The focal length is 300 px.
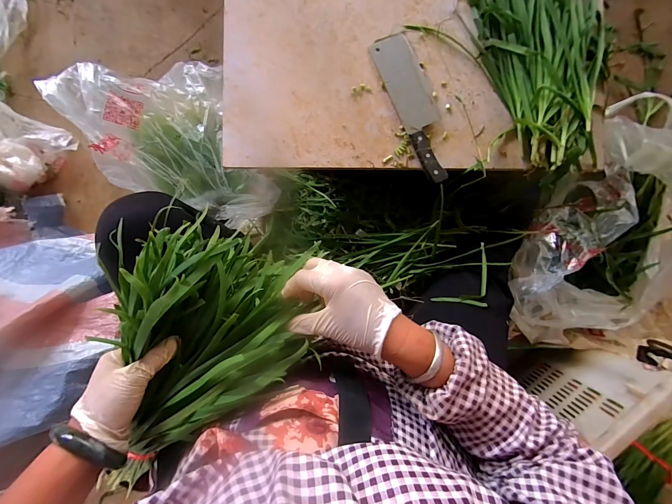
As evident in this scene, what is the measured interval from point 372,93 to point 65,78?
1.691 feet

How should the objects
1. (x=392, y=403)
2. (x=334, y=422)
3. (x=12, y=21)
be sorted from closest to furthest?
1. (x=334, y=422)
2. (x=392, y=403)
3. (x=12, y=21)

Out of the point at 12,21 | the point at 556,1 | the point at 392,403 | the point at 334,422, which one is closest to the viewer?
the point at 334,422

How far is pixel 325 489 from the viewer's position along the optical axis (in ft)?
0.621

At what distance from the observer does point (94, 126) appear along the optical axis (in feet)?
1.678

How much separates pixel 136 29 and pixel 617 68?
1.474 m

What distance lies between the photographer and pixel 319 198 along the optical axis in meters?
0.754

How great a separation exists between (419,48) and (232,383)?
0.610 metres

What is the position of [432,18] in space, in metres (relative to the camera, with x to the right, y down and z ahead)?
(0.173, -0.420, 0.541)

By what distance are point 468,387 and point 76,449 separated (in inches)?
14.45

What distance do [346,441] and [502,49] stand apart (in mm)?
646

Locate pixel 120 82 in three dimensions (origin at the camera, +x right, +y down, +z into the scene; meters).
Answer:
(-0.364, -0.286, 0.506)

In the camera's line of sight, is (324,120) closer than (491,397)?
No

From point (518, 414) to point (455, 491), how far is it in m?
0.152

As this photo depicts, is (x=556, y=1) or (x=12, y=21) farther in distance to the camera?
(x=12, y=21)

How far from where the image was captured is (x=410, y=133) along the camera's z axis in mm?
520

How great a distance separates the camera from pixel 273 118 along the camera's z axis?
534 millimetres

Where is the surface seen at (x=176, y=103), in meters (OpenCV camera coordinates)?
(-0.297, -0.278, 0.559)

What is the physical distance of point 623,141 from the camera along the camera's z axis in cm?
64.6

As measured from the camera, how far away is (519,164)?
0.533 metres

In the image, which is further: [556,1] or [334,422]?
[556,1]

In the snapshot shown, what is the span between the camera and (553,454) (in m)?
0.292

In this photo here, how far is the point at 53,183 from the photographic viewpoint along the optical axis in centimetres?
89.3
